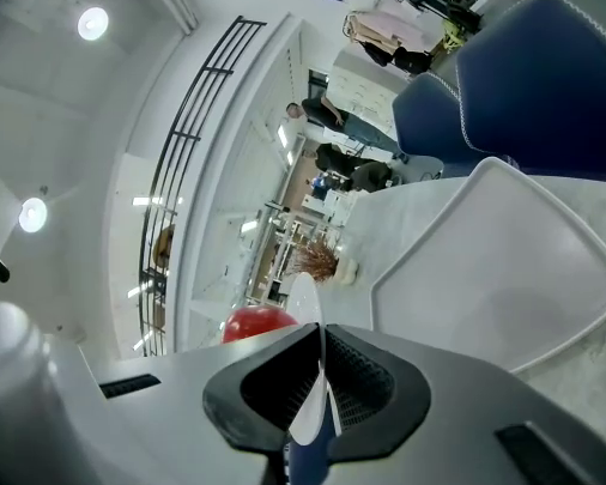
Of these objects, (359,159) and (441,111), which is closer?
(441,111)

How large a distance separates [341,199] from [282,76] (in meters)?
3.54

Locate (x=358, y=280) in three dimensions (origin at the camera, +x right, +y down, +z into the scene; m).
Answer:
(0.193, 0.136, 0.608)

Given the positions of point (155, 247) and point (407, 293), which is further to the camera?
point (155, 247)

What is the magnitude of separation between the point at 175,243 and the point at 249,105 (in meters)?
2.36

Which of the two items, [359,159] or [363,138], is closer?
[363,138]

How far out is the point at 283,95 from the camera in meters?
3.71

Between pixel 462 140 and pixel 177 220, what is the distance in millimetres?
3197

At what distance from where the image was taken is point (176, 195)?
2.73 m

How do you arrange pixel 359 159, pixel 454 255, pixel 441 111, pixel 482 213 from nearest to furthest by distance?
pixel 482 213, pixel 454 255, pixel 441 111, pixel 359 159

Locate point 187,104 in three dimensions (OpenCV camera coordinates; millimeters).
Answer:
(-2054, -2341, 2437)

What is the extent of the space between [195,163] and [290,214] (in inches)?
62.68

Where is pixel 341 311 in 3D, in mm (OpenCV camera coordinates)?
(144, 264, 651)

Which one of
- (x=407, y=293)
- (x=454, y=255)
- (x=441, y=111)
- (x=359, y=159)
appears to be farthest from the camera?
(x=359, y=159)

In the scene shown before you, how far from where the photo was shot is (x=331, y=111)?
1.99m

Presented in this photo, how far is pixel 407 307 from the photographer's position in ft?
1.00

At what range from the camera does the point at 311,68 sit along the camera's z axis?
3.21 m

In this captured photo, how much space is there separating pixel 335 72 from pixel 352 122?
177.6 cm

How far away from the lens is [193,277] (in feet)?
9.06

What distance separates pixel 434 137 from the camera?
517 mm

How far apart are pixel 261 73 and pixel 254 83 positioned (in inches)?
7.93

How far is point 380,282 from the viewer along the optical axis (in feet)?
1.35

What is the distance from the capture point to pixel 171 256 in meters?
2.61
